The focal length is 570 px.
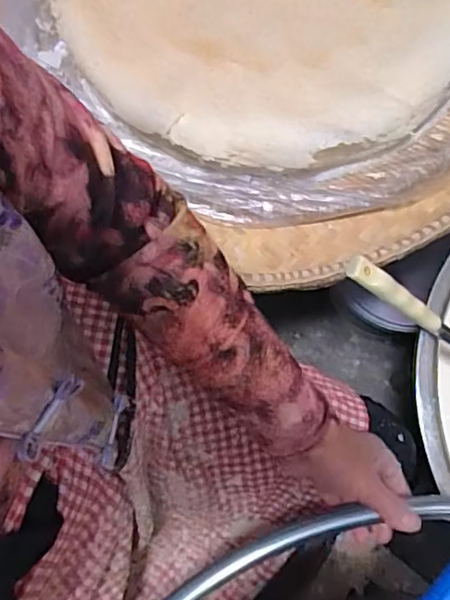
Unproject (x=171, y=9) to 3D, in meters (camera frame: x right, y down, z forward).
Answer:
(-0.063, -0.349, 0.655)

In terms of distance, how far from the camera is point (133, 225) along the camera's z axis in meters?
0.355

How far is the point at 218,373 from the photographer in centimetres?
40.9

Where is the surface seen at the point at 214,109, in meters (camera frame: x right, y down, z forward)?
(-0.011, -0.211, 0.609)

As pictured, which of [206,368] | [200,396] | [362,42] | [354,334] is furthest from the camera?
[354,334]

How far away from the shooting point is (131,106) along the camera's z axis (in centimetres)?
61.5

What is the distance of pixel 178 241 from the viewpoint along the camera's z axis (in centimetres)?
37.4

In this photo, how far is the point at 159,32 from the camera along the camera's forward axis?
2.150 feet

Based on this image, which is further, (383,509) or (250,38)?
(250,38)

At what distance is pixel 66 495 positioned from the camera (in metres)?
0.419

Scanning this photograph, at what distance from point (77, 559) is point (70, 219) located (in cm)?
30.1

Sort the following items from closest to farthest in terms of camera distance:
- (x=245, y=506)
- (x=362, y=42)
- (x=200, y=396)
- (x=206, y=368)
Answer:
(x=206, y=368) → (x=200, y=396) → (x=245, y=506) → (x=362, y=42)

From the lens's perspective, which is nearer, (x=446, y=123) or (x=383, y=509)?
(x=383, y=509)

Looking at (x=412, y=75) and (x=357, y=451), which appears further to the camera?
(x=412, y=75)

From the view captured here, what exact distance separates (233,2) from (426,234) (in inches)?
14.08

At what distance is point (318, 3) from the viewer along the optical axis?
2.104ft

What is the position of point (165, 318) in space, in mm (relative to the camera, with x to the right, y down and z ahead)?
(-41, 12, 394)

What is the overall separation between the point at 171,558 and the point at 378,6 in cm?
65.0

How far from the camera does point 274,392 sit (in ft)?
1.352

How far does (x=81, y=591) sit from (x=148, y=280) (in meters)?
0.268

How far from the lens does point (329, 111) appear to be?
595mm

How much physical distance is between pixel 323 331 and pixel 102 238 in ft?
2.399

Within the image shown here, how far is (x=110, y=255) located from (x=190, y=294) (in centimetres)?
5.9
